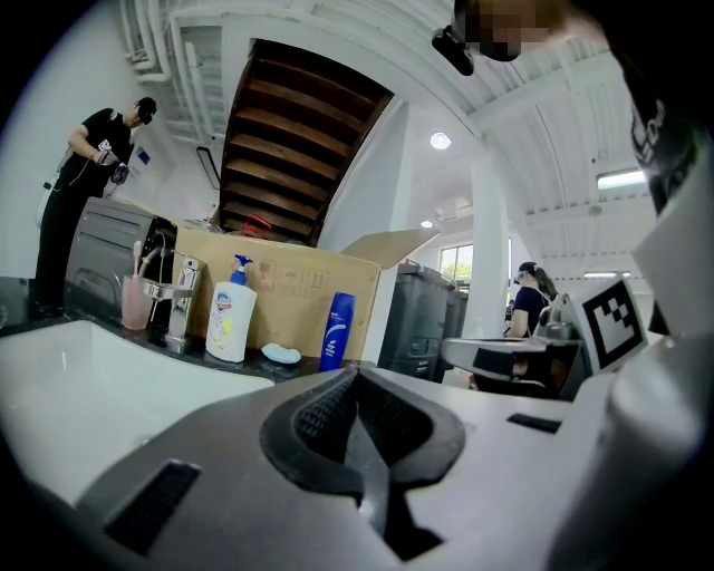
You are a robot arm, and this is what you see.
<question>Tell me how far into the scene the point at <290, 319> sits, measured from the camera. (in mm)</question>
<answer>Looks like 383 mm.</answer>
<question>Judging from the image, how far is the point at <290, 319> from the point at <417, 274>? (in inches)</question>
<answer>roughly 33.3 in</answer>
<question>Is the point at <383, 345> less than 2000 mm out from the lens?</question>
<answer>Yes.</answer>
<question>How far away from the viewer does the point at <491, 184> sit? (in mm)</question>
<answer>Maybe 1132 mm.</answer>
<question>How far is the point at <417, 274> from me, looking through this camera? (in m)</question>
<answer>The depth is 1.018 m.</answer>
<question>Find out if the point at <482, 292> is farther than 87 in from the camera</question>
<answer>No.</answer>
